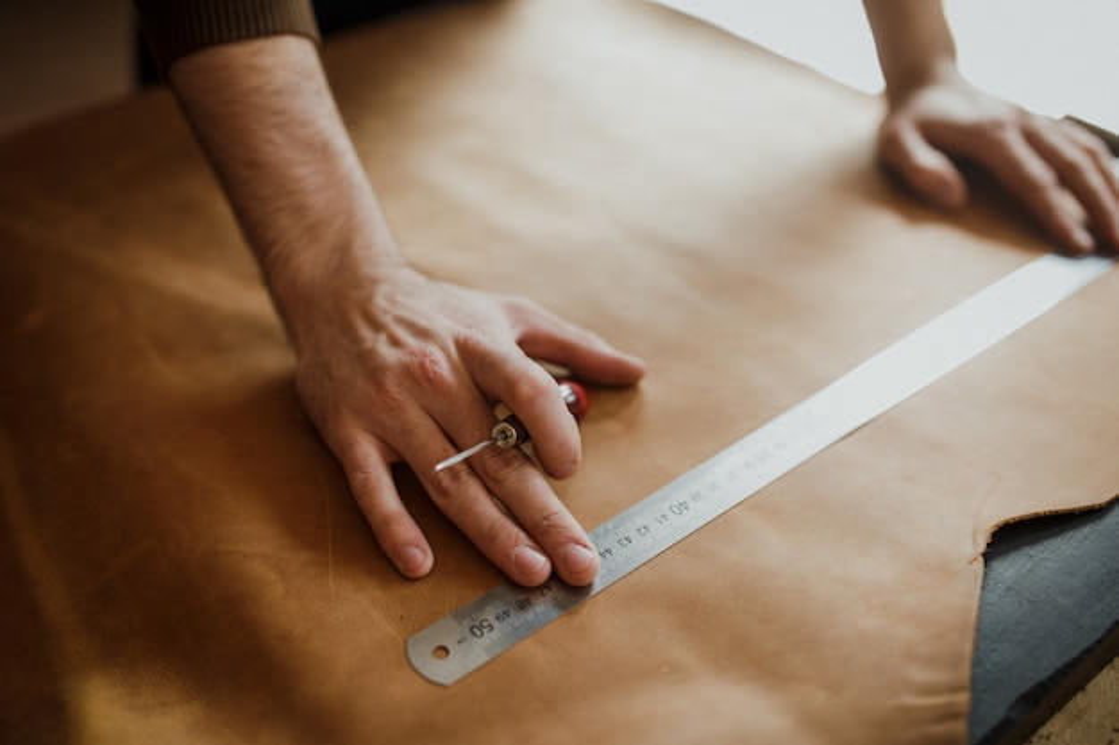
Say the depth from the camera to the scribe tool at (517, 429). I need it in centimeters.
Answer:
The camera is 56.8 centimeters from the scribe tool at (517, 429).
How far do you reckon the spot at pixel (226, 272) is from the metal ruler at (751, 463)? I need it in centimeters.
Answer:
The distance is about 32.7 centimeters.
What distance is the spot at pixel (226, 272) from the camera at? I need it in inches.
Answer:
Approximately 28.2 inches.
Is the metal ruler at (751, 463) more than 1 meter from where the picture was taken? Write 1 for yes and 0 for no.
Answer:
0
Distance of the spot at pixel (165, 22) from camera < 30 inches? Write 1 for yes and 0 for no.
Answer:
1
